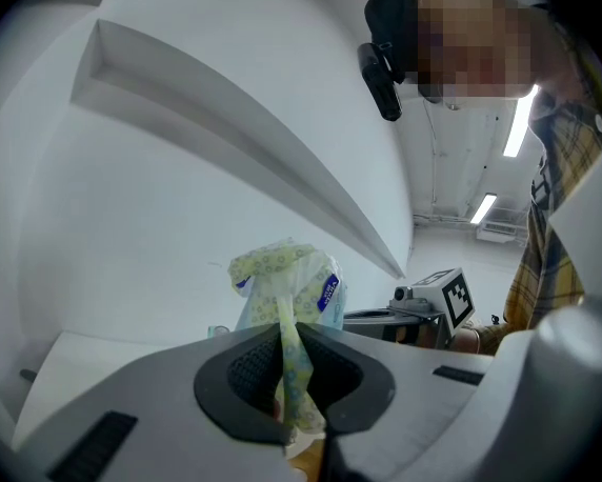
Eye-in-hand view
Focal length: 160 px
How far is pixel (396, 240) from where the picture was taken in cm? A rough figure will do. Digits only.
172
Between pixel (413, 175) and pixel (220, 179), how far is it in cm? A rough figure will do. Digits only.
308
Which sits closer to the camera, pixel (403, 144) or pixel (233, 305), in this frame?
pixel (233, 305)
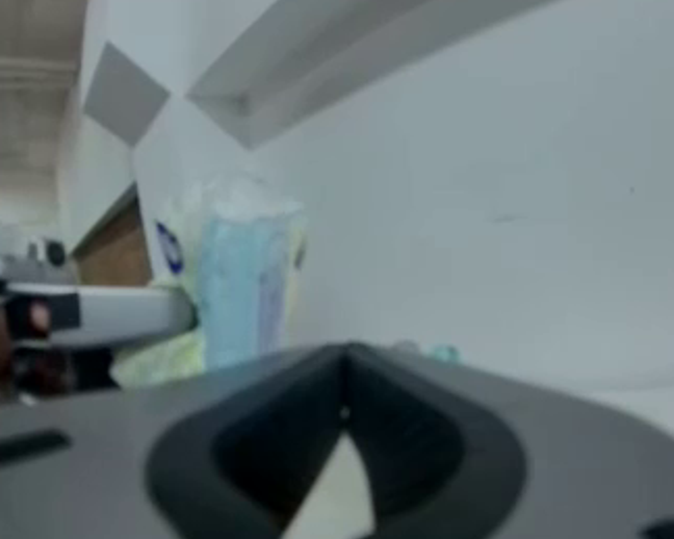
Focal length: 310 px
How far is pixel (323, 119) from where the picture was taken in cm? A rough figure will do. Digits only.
58
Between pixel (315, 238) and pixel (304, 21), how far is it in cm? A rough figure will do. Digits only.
44
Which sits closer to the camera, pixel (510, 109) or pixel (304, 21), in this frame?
pixel (510, 109)
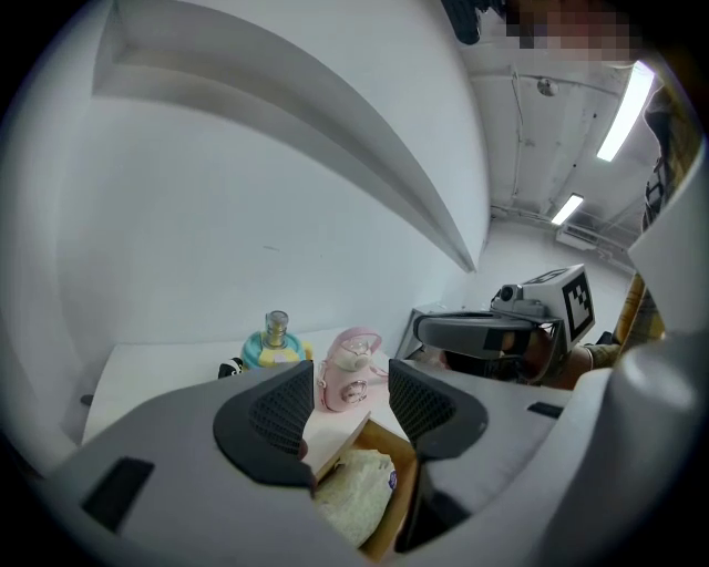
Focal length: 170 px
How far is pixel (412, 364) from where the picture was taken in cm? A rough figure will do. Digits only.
8
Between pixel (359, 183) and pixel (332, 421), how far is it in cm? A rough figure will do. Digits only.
71
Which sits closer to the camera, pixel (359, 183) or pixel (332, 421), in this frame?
pixel (332, 421)
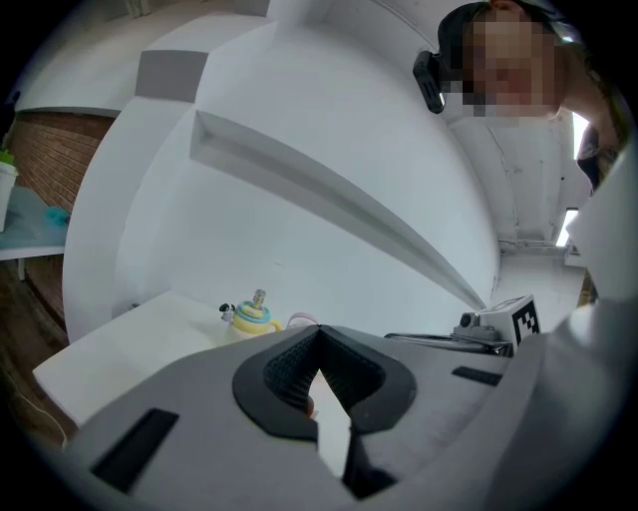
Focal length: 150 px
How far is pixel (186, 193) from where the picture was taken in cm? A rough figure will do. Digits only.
49
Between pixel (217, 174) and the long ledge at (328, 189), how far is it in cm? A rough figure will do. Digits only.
51
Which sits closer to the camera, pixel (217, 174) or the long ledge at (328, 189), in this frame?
pixel (217, 174)
